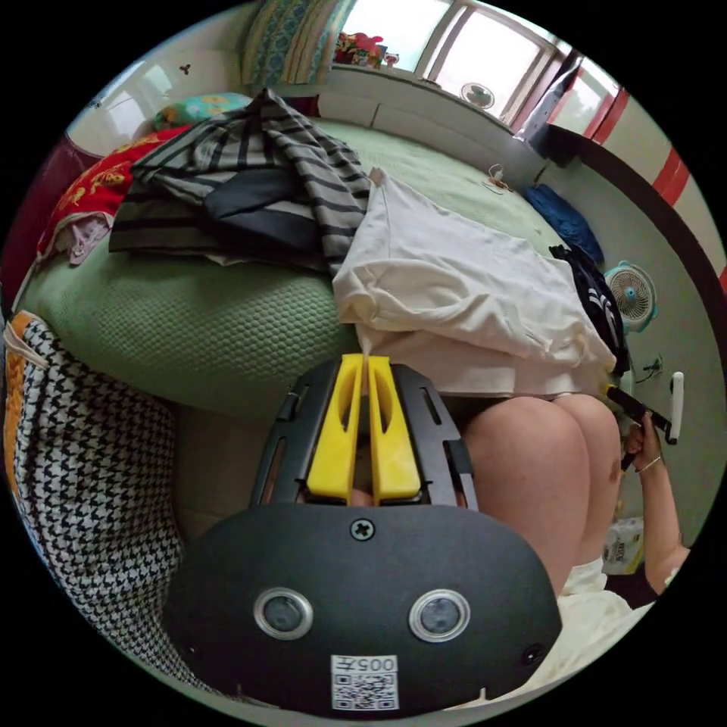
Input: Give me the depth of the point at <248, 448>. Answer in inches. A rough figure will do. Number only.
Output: 21
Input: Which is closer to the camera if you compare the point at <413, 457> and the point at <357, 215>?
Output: point at <413, 457>
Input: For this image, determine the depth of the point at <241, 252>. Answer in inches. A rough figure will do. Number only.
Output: 7
